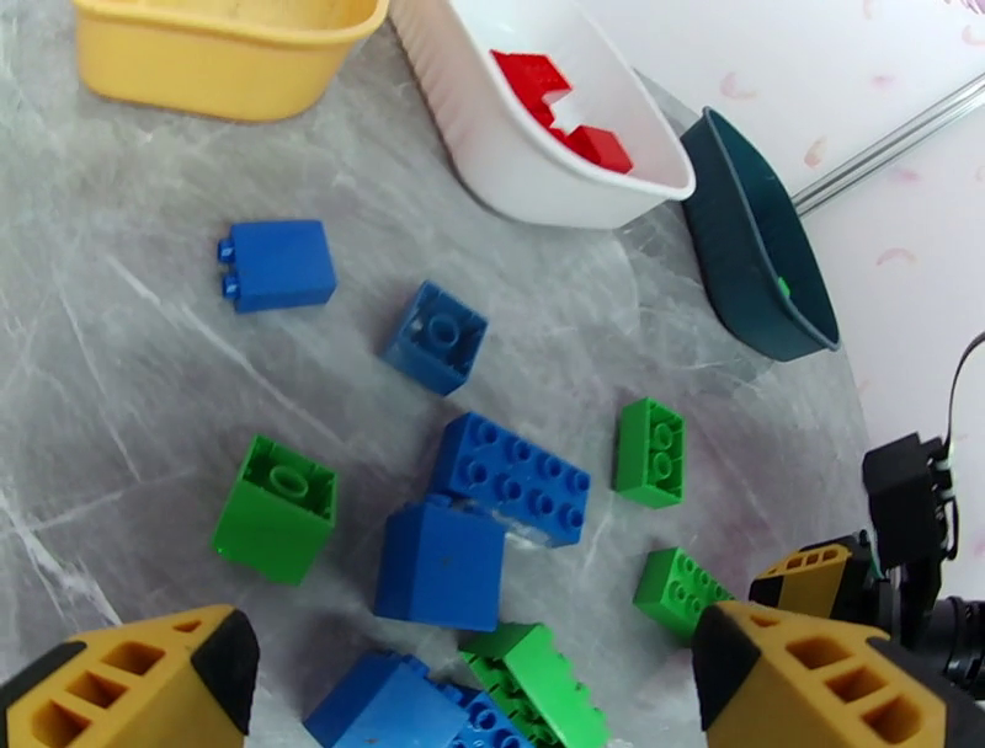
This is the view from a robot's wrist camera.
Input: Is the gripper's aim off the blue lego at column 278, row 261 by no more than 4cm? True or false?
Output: False.
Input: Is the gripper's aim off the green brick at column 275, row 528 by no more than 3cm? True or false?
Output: False.
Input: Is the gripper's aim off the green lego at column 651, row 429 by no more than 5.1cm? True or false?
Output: False.
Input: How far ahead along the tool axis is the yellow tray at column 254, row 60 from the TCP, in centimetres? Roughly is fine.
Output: 15cm.
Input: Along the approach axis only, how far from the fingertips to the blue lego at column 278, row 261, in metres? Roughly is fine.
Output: 0.12m.
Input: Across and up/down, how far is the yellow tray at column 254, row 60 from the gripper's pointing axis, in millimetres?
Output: 92mm left, 127mm up.
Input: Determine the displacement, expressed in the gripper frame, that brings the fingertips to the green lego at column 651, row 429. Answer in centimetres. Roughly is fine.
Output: 9cm right, 5cm down, 16cm forward.
